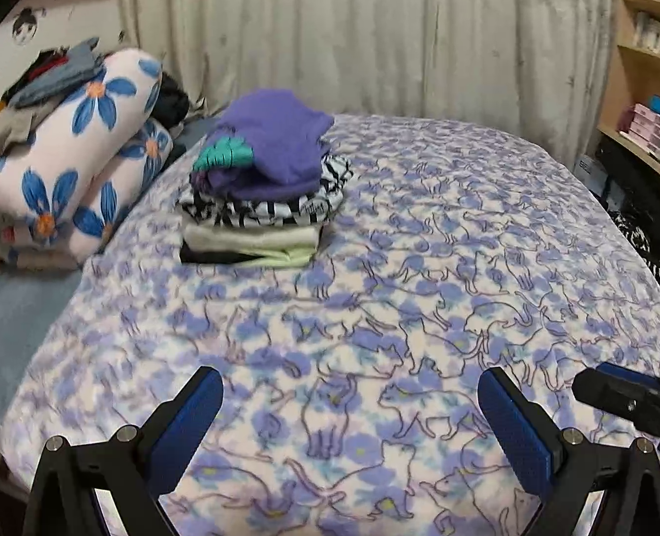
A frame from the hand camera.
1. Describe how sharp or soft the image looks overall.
The image looks somewhat soft, with fine details slightly smeared.
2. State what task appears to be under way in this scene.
Clothes seem to be getting folded and stacked on a bed.
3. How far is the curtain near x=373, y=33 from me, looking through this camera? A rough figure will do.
~107 cm
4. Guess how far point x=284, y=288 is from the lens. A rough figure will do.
~51 cm
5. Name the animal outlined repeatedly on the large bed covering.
Cats
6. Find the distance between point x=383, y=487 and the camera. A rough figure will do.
~28 cm
